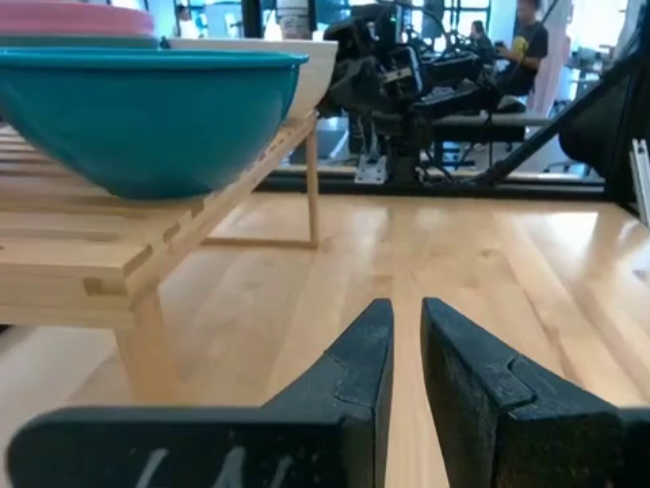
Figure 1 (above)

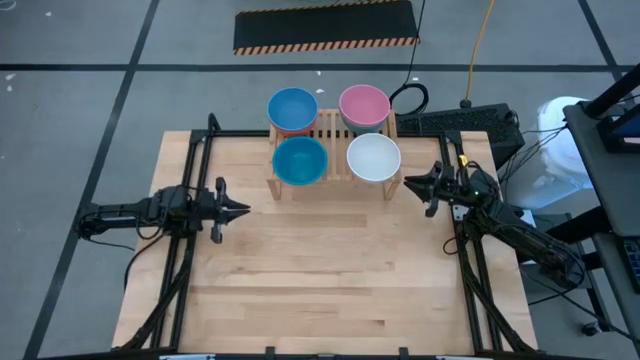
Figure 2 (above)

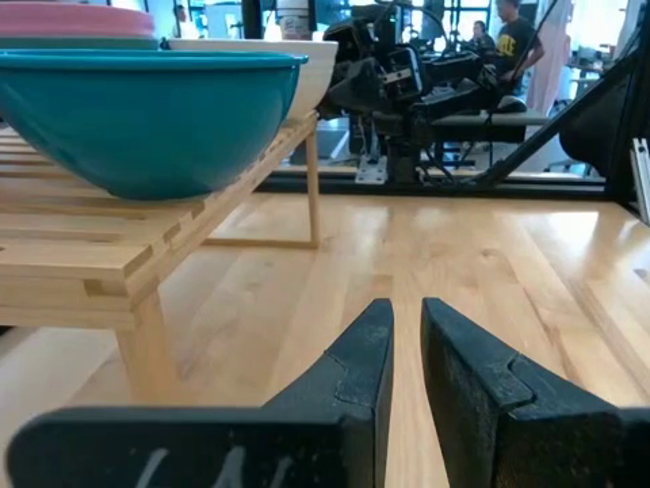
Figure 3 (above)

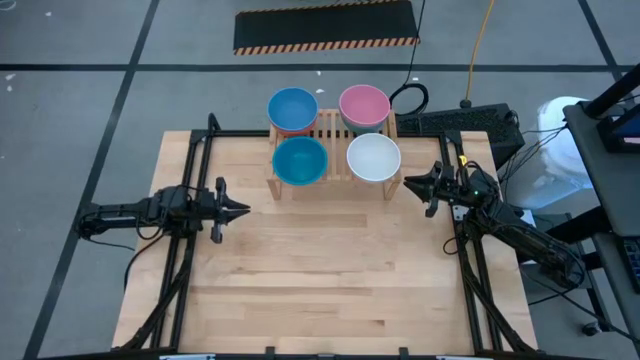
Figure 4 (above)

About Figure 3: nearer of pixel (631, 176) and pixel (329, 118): Pixel (329, 118)
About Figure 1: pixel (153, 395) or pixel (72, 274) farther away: Pixel (153, 395)
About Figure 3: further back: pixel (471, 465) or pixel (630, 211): Pixel (630, 211)
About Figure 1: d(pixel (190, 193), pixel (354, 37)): 17.0 inches
